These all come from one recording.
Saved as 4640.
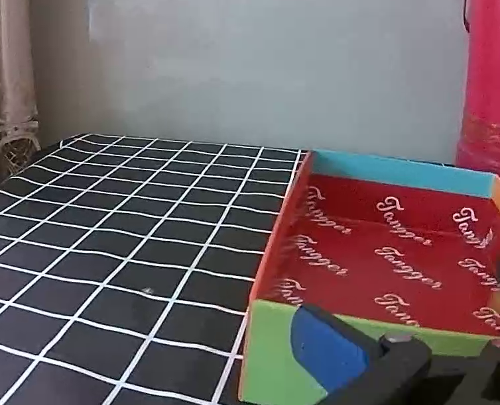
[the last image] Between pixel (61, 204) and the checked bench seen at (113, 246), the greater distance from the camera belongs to pixel (61, 204).
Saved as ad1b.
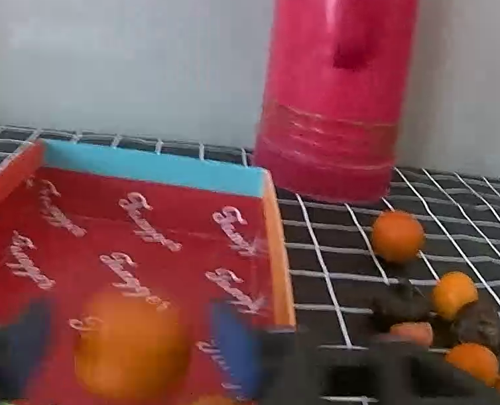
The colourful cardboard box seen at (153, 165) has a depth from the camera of 34.1cm.
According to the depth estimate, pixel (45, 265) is 28.8cm from the camera.
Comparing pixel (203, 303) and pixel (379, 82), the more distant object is pixel (379, 82).
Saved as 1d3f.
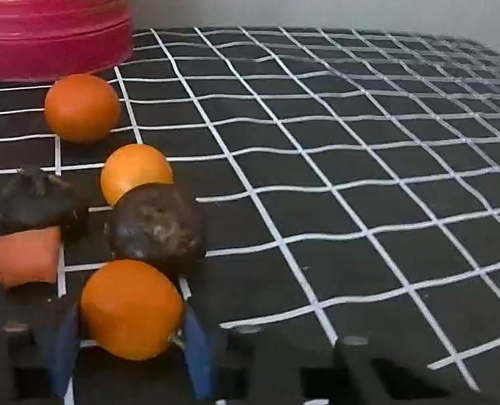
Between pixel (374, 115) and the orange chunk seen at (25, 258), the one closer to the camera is the orange chunk seen at (25, 258).
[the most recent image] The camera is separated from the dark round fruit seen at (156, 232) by 17.5cm.
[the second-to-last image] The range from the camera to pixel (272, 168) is 48.2cm.
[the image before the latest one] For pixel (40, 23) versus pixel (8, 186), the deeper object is pixel (40, 23).
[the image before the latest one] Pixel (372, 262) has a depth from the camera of 37.2cm.
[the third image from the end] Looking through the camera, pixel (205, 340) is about 26.1cm away.
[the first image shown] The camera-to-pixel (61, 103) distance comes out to 68.6cm.
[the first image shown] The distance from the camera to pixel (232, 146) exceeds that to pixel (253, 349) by 41.3cm.
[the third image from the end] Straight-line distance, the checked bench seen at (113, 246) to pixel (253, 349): 18.6cm.
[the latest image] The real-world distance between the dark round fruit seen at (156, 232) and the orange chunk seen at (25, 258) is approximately 4.9cm.
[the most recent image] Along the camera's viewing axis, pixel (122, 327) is 13.0cm out.
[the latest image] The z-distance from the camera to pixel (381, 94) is 38.5cm.
